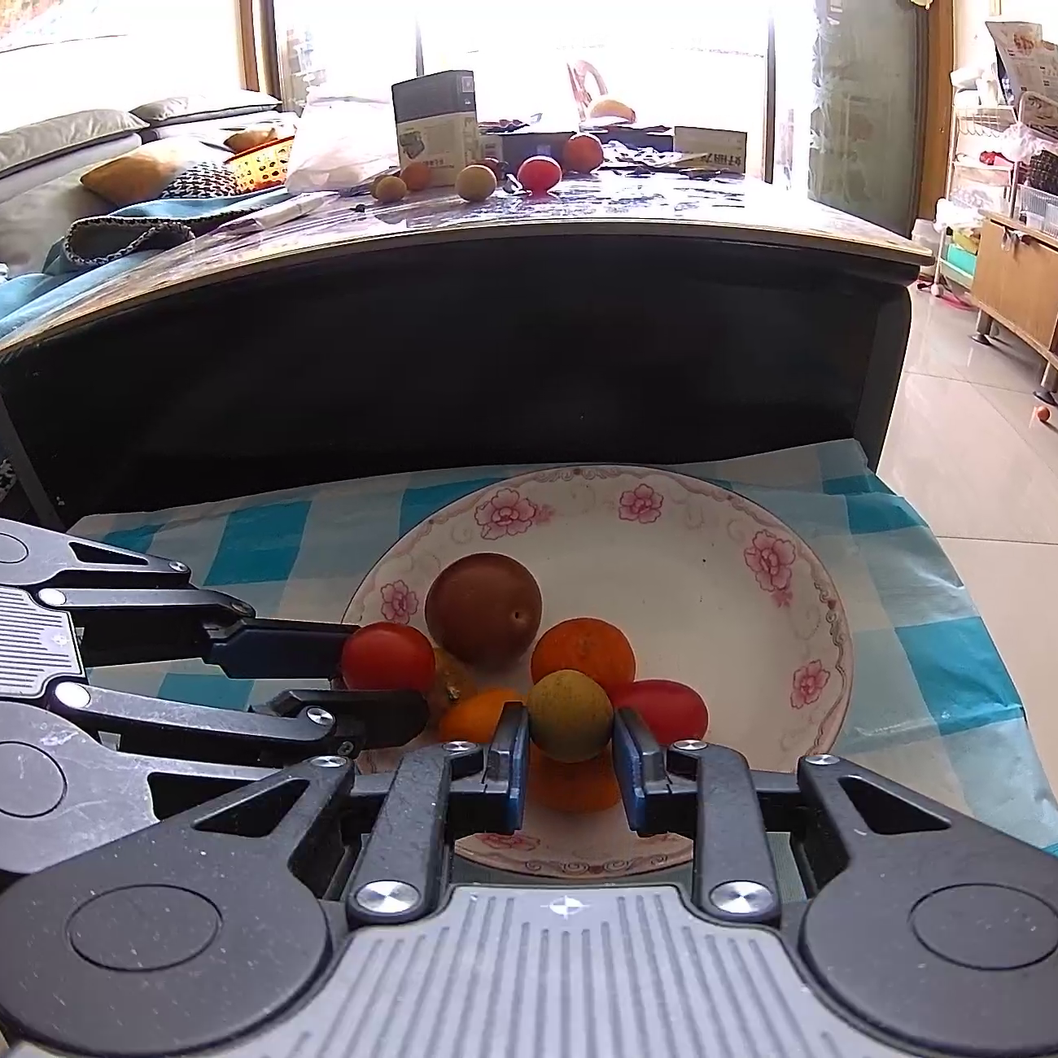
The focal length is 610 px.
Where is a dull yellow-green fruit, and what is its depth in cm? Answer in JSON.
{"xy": [568, 706], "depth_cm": 13.8}
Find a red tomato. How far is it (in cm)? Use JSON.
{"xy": [383, 655], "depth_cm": 17.4}
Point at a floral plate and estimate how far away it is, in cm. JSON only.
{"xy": [722, 604], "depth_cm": 23.6}
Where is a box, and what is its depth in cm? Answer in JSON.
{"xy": [437, 130], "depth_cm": 46.5}
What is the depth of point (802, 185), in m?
2.06
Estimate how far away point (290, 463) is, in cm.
32.9
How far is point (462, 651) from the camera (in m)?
0.20
